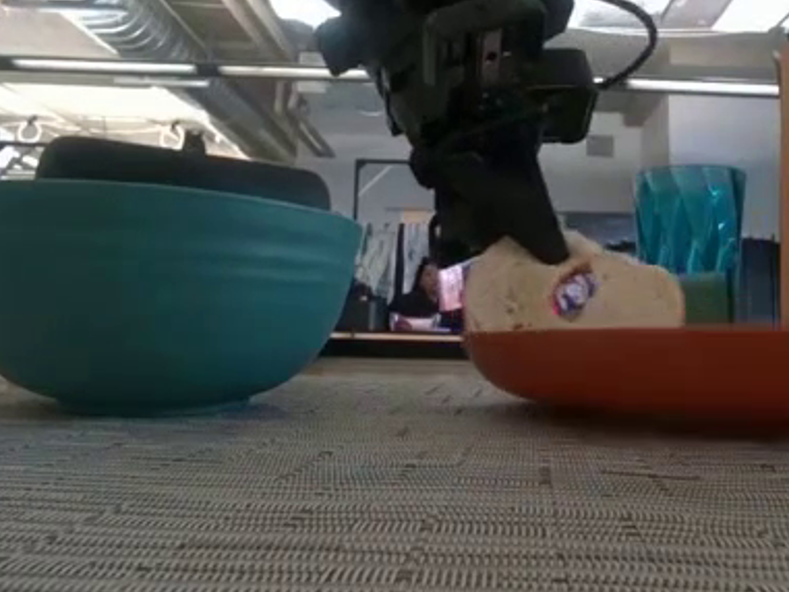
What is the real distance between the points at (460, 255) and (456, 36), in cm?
17.8
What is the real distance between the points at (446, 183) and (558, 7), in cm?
13.8
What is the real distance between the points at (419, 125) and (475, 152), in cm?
3.7
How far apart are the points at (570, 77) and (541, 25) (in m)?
0.070
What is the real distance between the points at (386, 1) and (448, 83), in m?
0.080
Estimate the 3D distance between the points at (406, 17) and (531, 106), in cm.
10.9
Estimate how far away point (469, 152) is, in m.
0.333
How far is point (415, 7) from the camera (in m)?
0.397
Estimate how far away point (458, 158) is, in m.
0.328
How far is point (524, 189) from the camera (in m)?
0.333
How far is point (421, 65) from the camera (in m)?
0.305
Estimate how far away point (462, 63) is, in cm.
32.4
